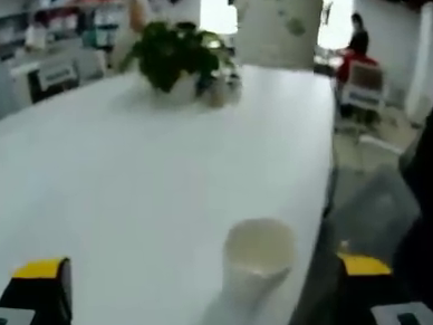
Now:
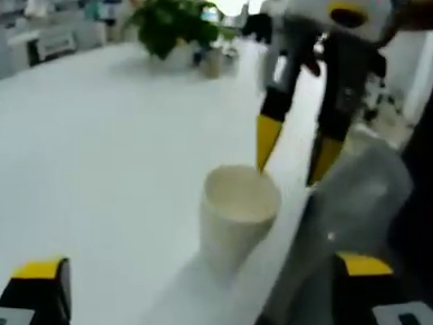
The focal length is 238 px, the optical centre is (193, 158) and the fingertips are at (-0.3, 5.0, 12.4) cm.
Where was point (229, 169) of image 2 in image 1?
[249, 222]
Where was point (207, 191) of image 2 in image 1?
[228, 243]
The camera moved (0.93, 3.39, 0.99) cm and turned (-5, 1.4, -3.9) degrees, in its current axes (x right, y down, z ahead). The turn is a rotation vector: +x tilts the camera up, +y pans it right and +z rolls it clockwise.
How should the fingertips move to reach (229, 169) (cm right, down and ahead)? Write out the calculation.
In image 1: (249, 222)
Lens distortion: too large to triangulate
Depth by eye ≈ 22.8 cm
Right of the camera = (x - centre x) × depth / focal length = (229 - 193) × 22.8 / 238 = 3.4 cm
Down from the camera = (y - centre y) × depth / focal length = (169 - 158) × 22.8 / 238 = 1.1 cm
From the fingertips = (right, down, depth) - fingertips = (3.4, 1.1, 22.8) - (-0.3, 5.0, 12.4) = (3.7, -3.9, 10.4) cm
Between the fingers? no
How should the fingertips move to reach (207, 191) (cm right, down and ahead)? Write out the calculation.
In image 1: (228, 243)
Lens distortion: too large to triangulate
Depth by eye ≈ 21.5 cm
Right of the camera = (x - centre x) × depth / focal length = (207 - 193) × 21.5 / 238 = 1.3 cm
Down from the camera = (y - centre y) × depth / focal length = (191 - 158) × 21.5 / 238 = 3.0 cm
From the fingertips = (right, down, depth) - fingertips = (1.3, 3.0, 21.5) - (-0.3, 5.0, 12.4) = (1.6, -2.0, 9.1) cm
Between the fingers? no
